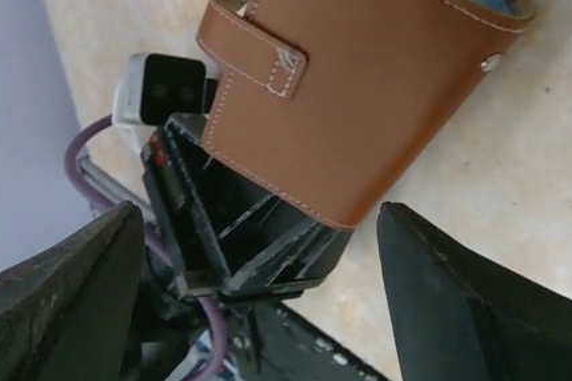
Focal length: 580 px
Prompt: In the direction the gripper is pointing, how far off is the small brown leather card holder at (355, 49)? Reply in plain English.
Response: 2.4 in more.

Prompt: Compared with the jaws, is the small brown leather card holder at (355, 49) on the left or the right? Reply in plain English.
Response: Right!

